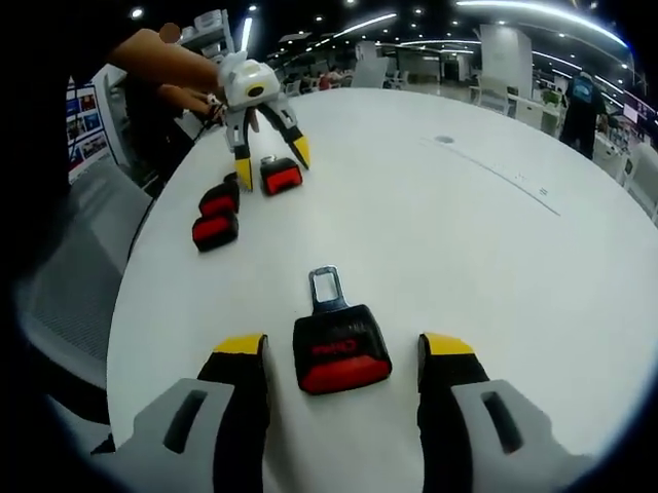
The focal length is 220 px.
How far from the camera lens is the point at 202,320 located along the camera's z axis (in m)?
0.144

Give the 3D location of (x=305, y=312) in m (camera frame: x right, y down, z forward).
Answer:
(-0.021, 0.049, 0.142)

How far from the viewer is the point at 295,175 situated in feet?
0.878

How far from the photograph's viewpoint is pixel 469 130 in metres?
0.408

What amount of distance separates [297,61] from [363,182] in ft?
21.267

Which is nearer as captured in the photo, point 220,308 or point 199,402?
point 199,402

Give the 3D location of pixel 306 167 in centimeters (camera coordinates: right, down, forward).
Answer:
(-4.4, -11.1, 31.3)

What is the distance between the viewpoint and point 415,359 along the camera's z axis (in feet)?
0.351

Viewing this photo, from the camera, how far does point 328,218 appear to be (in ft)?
0.710

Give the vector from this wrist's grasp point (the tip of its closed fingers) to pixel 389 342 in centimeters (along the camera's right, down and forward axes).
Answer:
(2.8, -0.1, -0.7)

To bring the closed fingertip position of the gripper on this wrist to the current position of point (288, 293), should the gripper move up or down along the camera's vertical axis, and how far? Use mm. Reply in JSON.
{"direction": "up", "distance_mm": 23}

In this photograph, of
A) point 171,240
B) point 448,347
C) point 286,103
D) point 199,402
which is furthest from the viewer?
point 286,103

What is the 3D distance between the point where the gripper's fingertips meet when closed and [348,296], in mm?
33

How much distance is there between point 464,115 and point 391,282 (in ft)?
2.379

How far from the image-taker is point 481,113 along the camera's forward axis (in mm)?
603

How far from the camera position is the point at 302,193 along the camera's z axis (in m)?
0.262

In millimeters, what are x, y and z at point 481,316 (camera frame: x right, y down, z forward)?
(98, 51, 116)

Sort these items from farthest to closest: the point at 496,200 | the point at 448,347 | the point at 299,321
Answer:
the point at 496,200 > the point at 299,321 > the point at 448,347

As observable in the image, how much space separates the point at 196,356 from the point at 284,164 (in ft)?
0.795

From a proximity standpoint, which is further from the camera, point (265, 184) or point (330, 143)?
point (330, 143)

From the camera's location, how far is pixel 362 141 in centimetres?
38.4

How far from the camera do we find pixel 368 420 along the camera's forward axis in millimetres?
85

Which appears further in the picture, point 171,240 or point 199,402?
point 171,240

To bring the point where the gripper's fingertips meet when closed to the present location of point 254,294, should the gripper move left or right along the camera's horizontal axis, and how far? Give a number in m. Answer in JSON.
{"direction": "left", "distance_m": 0.068}

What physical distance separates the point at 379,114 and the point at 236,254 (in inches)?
22.91

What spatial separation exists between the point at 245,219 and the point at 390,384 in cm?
22.4

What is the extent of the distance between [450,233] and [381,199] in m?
0.083
